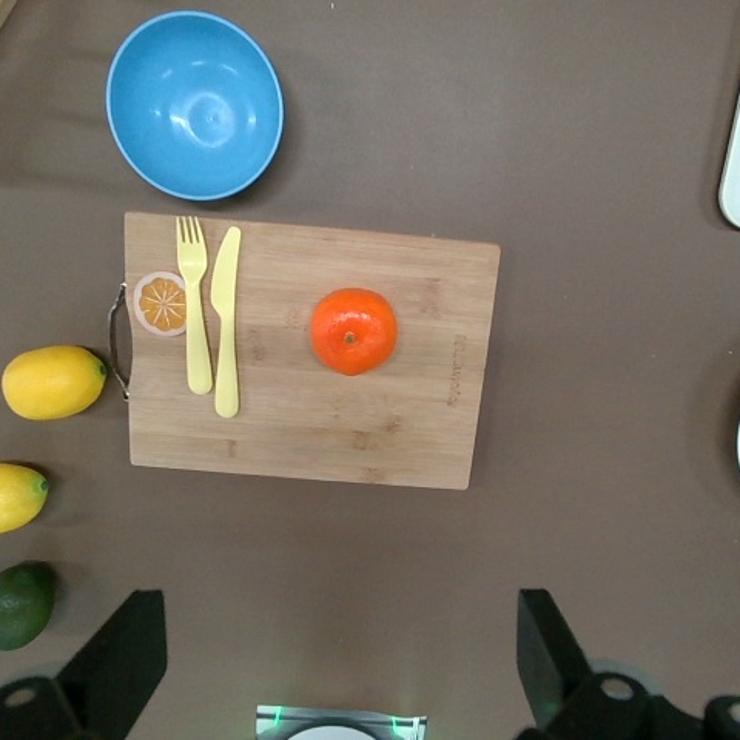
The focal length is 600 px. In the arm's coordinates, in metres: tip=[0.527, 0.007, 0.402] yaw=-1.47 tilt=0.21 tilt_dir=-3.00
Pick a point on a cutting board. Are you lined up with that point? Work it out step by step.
Cutting board: at (395, 424)
Where the gripper would land: (363, 330)
Offset right in the image: about 0.027 m
Offset up in the image: about -0.104 m
Image right, in the arm's axes = (cos(yaw), sin(yaw)) = (cos(-1.47), sin(-1.47)) = (0.101, -0.995)
Image up, in the arm's axes = (-sin(yaw), cos(yaw)) = (0.995, 0.101)
Move = offset right * image right + offset up * image up = 0.027 * (0.101, -0.995) + (-0.104) * (0.995, 0.101) = (-0.101, -0.037) m
New position = tip + move = (0.527, 0.007) + (-0.101, -0.037) = (0.426, -0.030) m
Length of the move = sqrt((-0.101)^2 + (-0.037)^2) = 0.108 m
Lined up (within 0.02 m)? 0.108 >= 0.02, so no
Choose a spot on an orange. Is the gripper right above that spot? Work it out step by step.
Orange: at (353, 322)
Where the gripper would land: (363, 330)
Offset right in the image: about -0.007 m
Offset up in the image: about 0.007 m
Image right, in the arm's axes = (cos(yaw), sin(yaw)) = (cos(-1.47), sin(-1.47)) = (0.101, -0.995)
Image up, in the arm's axes = (-sin(yaw), cos(yaw)) = (0.995, 0.101)
Move = offset right * image right + offset up * image up = -0.007 * (0.101, -0.995) + 0.007 * (0.995, 0.101) = (0.006, 0.008) m
New position = tip + move = (0.527, 0.007) + (0.006, 0.008) = (0.533, 0.015) m
Length of the move = sqrt(0.006^2 + 0.008^2) = 0.010 m
Lined up (within 0.02 m)? 0.010 < 0.02, so yes
